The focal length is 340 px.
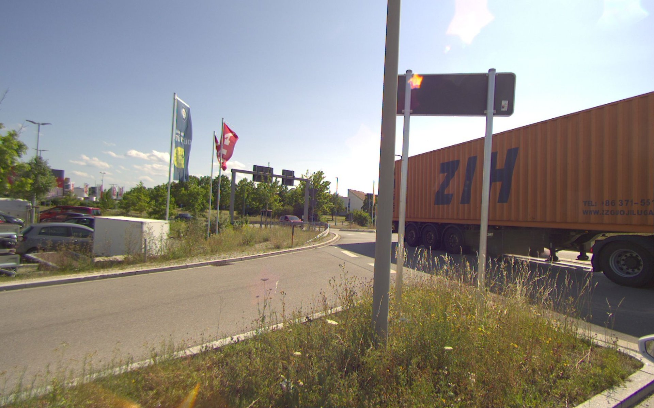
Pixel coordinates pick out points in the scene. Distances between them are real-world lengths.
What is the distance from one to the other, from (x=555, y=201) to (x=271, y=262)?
769 cm

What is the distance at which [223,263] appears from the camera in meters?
8.65

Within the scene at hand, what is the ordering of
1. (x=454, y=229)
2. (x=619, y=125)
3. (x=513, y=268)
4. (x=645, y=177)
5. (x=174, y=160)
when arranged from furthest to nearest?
(x=174, y=160) → (x=454, y=229) → (x=513, y=268) → (x=619, y=125) → (x=645, y=177)

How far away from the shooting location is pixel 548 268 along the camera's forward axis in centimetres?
903

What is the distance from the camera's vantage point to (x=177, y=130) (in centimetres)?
1726

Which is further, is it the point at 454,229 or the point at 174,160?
the point at 174,160

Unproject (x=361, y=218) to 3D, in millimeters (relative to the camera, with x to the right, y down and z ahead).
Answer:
(7171, 2576, 74787)

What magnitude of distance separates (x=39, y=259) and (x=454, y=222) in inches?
515

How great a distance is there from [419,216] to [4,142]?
1334 centimetres

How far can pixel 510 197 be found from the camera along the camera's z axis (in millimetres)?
10146

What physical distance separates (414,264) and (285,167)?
131 feet

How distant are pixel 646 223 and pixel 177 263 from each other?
34.1 feet

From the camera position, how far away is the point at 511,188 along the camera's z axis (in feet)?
33.2

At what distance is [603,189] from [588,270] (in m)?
1.86

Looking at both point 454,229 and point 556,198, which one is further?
point 454,229

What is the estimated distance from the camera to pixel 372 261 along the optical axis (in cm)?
932

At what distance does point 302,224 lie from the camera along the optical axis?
27.5 meters

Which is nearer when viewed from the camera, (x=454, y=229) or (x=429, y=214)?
(x=454, y=229)

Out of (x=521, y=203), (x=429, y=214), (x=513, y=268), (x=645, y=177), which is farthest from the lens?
(x=429, y=214)

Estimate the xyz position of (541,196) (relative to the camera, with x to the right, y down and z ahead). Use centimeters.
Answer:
(581, -28, 919)

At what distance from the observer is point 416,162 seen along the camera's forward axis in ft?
48.4

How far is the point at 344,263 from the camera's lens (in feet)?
29.3

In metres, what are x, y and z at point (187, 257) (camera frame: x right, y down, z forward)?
(-3.97, 1.37, 9.41)
